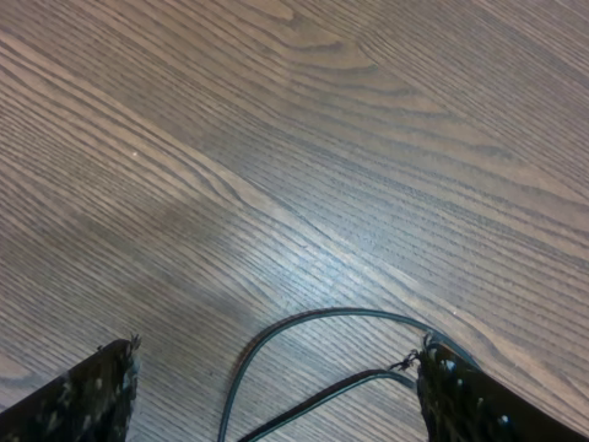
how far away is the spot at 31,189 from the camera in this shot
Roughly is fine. 23cm
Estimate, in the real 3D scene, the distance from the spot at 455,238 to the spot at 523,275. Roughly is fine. 6cm
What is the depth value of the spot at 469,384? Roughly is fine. 7cm
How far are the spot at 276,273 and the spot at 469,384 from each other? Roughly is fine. 18cm
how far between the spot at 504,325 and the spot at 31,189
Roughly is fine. 32cm
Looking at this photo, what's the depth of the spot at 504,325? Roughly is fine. 27cm
